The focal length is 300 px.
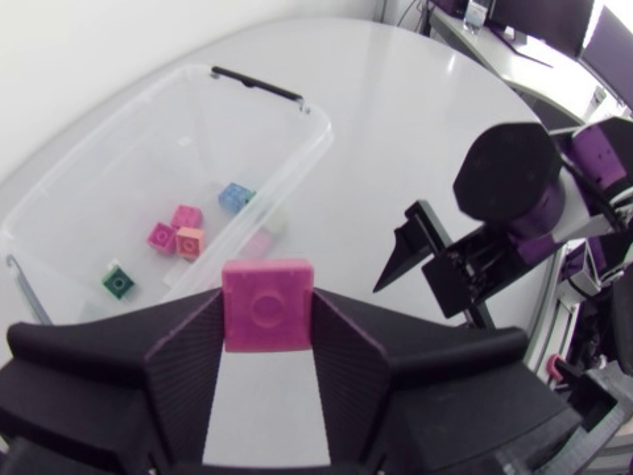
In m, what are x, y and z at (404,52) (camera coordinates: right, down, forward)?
(0.257, -0.485, 0.670)

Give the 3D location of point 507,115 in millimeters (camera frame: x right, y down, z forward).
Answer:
(497, -287, 599)

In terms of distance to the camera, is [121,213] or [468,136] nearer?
[121,213]

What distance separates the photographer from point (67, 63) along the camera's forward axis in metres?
0.350

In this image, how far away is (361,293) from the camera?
35.8 cm

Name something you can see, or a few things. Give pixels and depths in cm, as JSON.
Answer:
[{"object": "held pink brick", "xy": [268, 302], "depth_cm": 10.5}, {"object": "black clip handle", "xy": [252, 83], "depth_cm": 25.2}]

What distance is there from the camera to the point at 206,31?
571mm

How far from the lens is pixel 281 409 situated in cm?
28.6

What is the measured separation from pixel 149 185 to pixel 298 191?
202mm

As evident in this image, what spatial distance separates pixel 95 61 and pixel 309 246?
559 mm

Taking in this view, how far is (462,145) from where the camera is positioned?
0.510 metres

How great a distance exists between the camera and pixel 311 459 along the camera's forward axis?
0.263 metres

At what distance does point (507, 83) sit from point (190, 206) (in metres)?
0.983

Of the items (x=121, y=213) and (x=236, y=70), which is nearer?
(x=121, y=213)

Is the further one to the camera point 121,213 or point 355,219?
point 355,219

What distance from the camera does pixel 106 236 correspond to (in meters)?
0.278

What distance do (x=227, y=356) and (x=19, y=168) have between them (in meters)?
0.588

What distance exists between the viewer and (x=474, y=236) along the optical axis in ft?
0.633
